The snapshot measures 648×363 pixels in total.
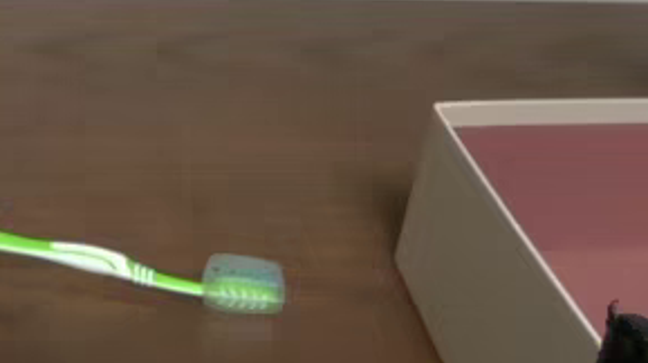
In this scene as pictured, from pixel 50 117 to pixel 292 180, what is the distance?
0.505 feet

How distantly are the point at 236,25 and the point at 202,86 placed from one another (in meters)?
0.101

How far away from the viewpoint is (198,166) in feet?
1.351

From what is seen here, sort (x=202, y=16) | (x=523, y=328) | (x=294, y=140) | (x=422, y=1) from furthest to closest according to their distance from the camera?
(x=422, y=1) > (x=202, y=16) > (x=294, y=140) > (x=523, y=328)

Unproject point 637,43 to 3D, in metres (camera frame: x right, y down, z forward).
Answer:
(0.263, -0.118, 0.641)

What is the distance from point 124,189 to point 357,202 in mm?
127

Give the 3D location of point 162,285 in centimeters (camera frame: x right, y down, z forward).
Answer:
(-7.3, 4.6, 32.7)

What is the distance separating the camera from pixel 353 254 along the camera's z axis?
14.71 inches

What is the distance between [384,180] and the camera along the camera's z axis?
42.9cm

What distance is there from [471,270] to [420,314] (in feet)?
0.202

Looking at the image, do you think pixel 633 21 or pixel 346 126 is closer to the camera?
pixel 346 126

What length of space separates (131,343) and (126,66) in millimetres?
243

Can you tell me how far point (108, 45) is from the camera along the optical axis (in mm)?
509

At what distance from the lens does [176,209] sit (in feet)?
1.248

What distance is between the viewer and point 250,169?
41.7cm

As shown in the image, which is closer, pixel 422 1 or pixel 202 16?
pixel 202 16

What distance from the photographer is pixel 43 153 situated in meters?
0.399

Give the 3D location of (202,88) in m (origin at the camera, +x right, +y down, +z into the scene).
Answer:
(-0.082, -0.063, 0.481)

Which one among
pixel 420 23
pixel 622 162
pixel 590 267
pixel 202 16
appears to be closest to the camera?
pixel 622 162

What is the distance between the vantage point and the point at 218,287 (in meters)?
0.323

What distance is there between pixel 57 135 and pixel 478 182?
256 mm

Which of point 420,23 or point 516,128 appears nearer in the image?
point 516,128

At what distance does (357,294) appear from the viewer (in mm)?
353
